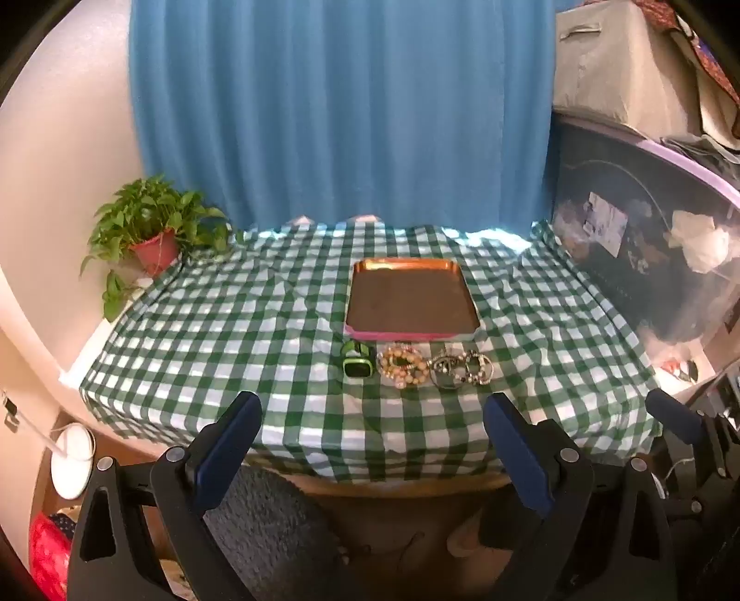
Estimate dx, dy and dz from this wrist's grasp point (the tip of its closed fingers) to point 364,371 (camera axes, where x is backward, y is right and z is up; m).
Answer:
(-0.297, -0.009, -0.055)

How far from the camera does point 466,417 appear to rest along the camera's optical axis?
375 millimetres

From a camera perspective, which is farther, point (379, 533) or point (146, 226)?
point (379, 533)

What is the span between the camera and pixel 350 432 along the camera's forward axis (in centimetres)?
36.5

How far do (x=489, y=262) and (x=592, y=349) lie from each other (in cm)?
34.9

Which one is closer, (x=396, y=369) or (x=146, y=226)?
(x=396, y=369)

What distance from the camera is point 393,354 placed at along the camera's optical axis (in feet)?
1.497

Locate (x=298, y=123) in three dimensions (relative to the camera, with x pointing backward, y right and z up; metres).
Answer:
(-0.629, -0.197, 0.514)

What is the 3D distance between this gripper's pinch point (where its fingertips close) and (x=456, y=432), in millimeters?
287

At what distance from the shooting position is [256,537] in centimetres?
24.3

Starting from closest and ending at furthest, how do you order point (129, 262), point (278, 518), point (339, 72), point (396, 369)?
point (278, 518)
point (396, 369)
point (339, 72)
point (129, 262)

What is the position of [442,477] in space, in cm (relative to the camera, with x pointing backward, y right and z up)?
(-42.5, 12.5, -29.0)

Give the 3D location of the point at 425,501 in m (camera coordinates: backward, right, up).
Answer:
(-0.685, 0.160, -0.553)

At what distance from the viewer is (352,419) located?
1.250ft

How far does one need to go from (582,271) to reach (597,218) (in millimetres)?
153

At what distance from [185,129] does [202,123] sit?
63 mm

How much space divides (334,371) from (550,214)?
82.6 cm

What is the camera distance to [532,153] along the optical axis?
0.586m

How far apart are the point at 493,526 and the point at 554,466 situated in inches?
22.97

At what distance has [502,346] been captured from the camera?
0.466 metres

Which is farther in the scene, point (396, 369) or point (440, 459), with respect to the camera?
point (396, 369)

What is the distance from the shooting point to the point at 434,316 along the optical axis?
21.40 inches

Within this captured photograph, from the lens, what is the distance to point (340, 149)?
0.675 metres

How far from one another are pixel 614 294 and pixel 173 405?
0.933m

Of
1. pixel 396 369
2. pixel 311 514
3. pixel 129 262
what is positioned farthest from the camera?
pixel 129 262

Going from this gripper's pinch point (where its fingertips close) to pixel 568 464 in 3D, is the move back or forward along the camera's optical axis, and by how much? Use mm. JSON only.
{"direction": "back", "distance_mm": 50}

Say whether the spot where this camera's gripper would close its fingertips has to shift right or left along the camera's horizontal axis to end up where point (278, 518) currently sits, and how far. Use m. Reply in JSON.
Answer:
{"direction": "left", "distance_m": 0.118}
